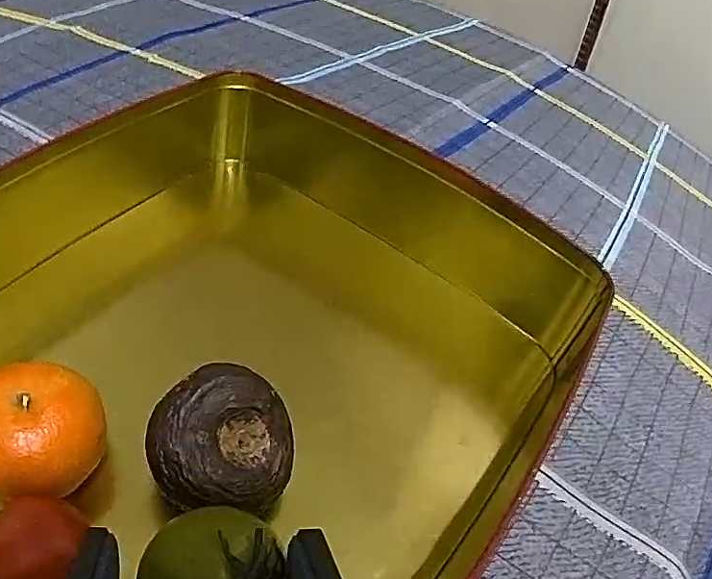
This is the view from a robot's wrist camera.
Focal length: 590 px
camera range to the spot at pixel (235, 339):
8 inches.
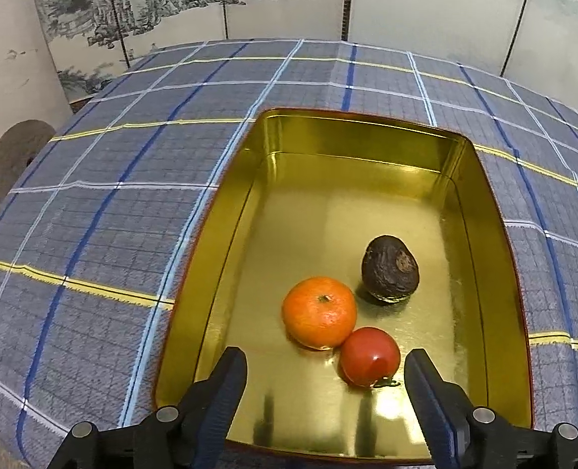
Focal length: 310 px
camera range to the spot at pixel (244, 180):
9 inches.
